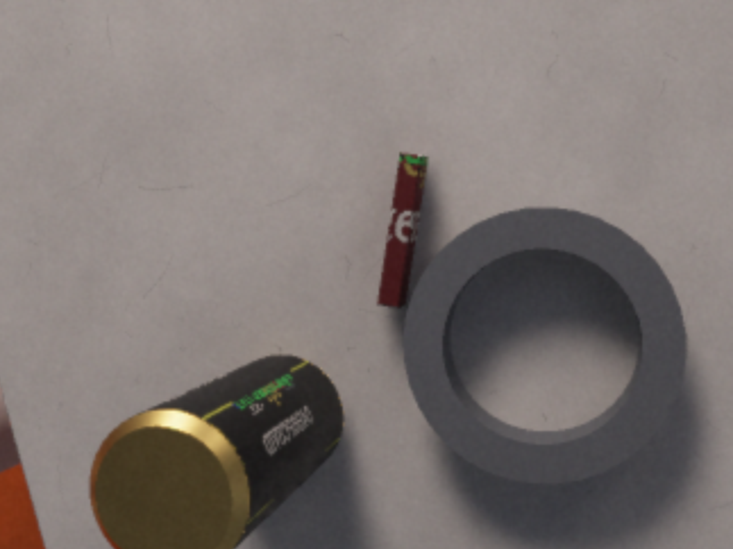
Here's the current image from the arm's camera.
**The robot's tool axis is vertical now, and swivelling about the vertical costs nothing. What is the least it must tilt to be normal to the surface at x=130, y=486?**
Approximately 0°

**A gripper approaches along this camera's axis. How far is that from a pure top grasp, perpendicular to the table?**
Approximately 12°

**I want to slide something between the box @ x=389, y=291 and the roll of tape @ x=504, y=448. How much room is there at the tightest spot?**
Approximately 4 millimetres

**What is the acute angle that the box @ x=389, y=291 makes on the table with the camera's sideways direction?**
Approximately 81°

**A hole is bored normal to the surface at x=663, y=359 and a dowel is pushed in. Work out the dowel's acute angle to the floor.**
Approximately 90°

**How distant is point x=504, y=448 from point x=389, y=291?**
Approximately 77 millimetres

